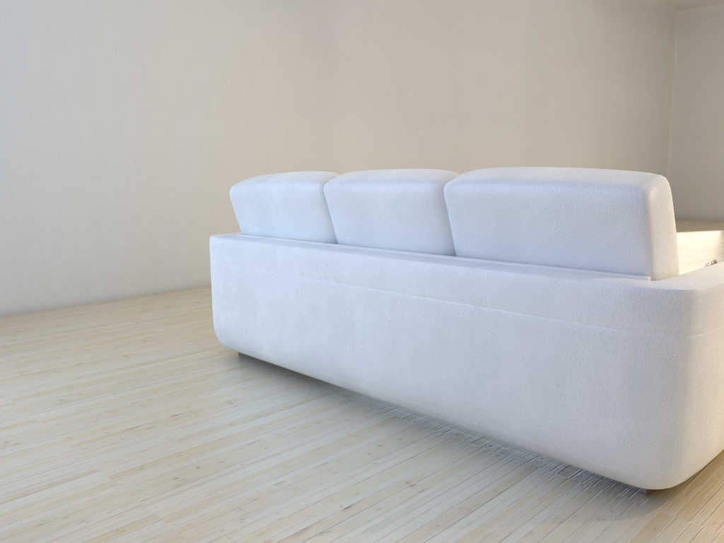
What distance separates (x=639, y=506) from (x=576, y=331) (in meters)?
0.47

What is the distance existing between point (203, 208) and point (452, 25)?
3.56 metres

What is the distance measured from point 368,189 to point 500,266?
61 centimetres

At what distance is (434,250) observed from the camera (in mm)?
2094

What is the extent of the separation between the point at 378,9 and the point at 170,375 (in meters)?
4.42

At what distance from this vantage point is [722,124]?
10556mm

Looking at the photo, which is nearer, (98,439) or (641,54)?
(98,439)

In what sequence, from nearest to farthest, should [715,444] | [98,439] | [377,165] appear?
[715,444] < [98,439] < [377,165]

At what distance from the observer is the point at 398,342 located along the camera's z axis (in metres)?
2.07

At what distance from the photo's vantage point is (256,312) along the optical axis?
2.65 metres

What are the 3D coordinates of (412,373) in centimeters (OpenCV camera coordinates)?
(16, 33, 204)

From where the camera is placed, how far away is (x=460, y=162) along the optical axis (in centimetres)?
699

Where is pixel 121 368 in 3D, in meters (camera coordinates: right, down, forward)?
(-1.07, 0.43, 2.79)

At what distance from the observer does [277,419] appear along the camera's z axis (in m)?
2.19

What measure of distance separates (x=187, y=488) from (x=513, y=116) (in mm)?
6840

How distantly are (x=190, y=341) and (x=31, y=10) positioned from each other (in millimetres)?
2344

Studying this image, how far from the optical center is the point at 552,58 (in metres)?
8.14

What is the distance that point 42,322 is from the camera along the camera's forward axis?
146 inches

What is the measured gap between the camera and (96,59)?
414 centimetres

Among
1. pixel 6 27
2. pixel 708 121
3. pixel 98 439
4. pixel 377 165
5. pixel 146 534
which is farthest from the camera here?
pixel 708 121

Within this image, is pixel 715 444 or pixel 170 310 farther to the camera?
pixel 170 310

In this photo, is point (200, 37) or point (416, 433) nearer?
point (416, 433)

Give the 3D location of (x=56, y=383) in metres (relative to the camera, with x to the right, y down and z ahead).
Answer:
(-1.26, 0.46, 2.60)
